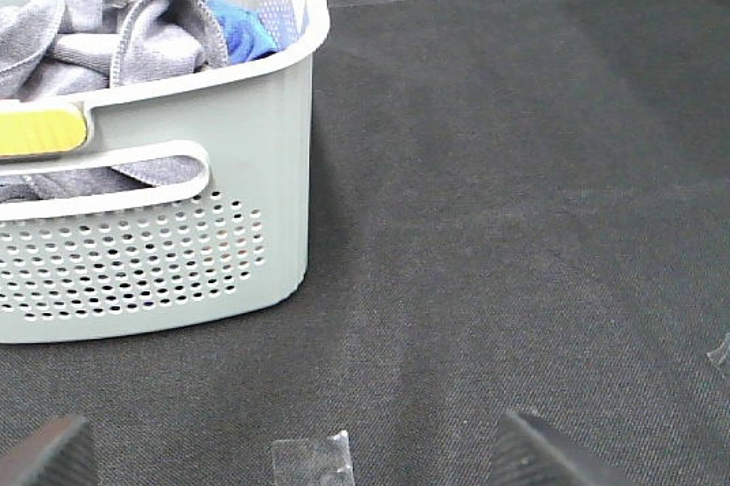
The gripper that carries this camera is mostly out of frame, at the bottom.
Input: For alignment with the basket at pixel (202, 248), is a left correction of the hand required?
Output: Yes.
Input: Robot, how far forward along the tool axis is the basket from your fingertips? [mm] Reply in plain English.
Output: In the gripper's forward direction, the gap from the tips to the basket measures 266mm.
